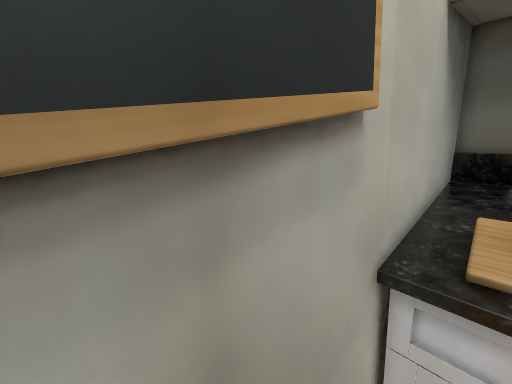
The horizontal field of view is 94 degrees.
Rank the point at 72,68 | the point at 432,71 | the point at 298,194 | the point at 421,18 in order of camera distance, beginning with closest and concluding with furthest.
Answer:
1. the point at 72,68
2. the point at 298,194
3. the point at 421,18
4. the point at 432,71

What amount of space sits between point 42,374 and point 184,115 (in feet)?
0.482

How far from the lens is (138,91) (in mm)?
107

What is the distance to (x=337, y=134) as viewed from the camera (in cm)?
27.6

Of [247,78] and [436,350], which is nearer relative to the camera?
[247,78]

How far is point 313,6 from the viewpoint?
177 millimetres

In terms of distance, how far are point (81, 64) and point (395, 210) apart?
1.687 feet

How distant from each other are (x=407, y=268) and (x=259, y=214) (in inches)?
14.65

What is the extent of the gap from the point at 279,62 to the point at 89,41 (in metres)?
0.110

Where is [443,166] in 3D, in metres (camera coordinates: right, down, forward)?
(0.568, -0.077, 0.727)

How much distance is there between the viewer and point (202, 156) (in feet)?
0.529

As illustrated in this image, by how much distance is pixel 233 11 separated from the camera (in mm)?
133

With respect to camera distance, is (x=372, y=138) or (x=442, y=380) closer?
(x=372, y=138)

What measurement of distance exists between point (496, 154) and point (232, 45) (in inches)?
37.59

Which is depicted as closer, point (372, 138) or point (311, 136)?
point (311, 136)

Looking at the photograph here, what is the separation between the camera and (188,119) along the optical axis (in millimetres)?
125

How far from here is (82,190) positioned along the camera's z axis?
0.119 meters

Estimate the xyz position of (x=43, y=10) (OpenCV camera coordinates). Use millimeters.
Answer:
(-73, -62, 83)

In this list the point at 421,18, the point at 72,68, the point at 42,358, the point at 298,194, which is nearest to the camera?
the point at 72,68

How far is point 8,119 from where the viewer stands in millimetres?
81

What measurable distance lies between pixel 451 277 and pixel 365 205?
205 millimetres

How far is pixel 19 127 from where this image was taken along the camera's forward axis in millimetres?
83

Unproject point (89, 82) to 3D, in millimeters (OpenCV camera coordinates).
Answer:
(-65, -43, 94)
